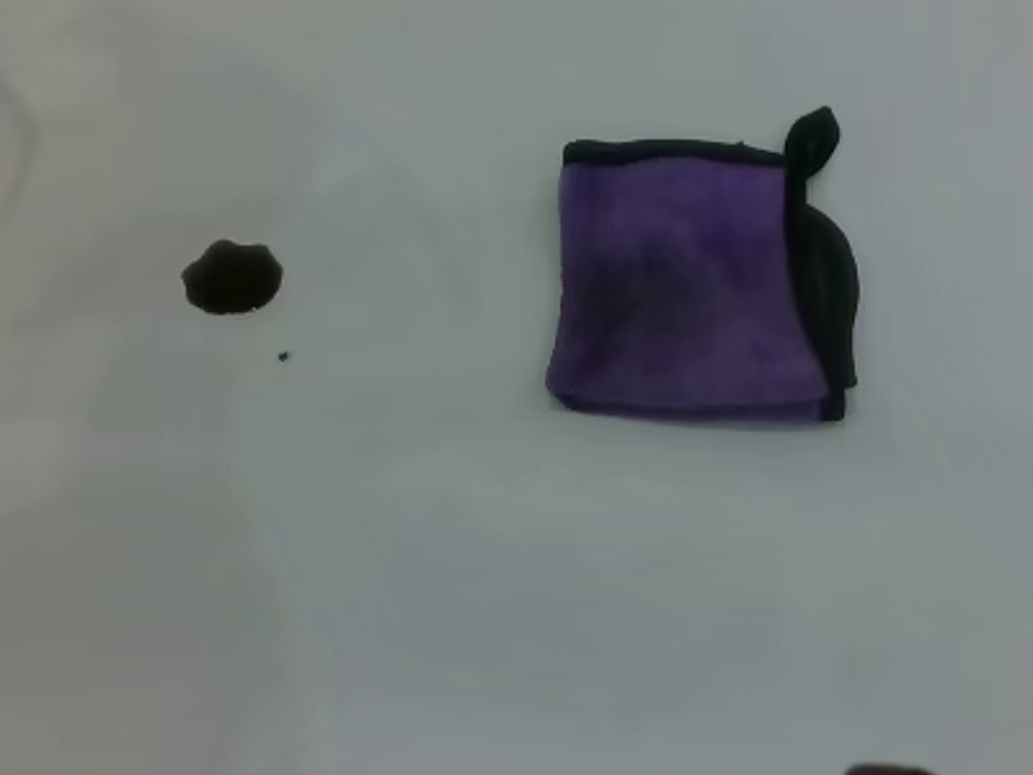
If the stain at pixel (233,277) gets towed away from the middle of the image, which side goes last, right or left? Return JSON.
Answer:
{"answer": "right"}
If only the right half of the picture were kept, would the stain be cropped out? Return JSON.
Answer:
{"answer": "yes"}
